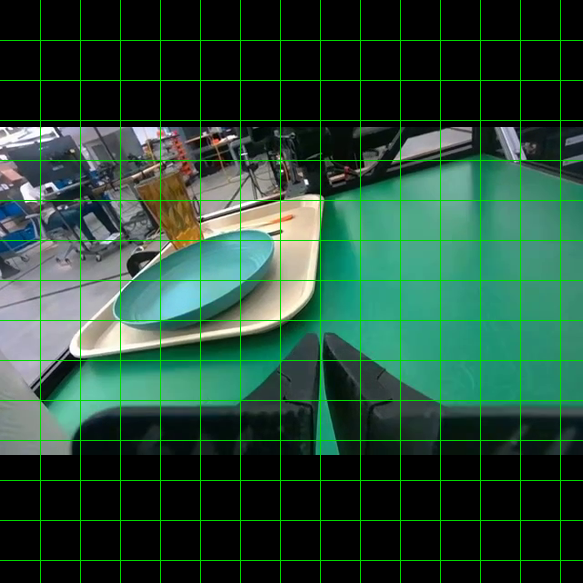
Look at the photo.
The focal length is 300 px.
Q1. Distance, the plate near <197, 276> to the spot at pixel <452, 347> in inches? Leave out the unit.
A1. 17.5

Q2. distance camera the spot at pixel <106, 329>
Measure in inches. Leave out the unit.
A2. 19.0

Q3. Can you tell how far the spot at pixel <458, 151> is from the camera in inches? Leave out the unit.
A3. 31.8

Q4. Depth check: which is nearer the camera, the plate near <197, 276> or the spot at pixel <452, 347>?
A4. spot at pixel <452, 347>

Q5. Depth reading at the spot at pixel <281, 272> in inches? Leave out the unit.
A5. 19.7

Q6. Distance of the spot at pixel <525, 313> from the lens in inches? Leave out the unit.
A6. 11.4

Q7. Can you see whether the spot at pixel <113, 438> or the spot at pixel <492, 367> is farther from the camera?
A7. spot at pixel <492, 367>

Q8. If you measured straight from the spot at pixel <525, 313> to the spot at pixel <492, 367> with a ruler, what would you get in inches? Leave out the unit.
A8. 3.2

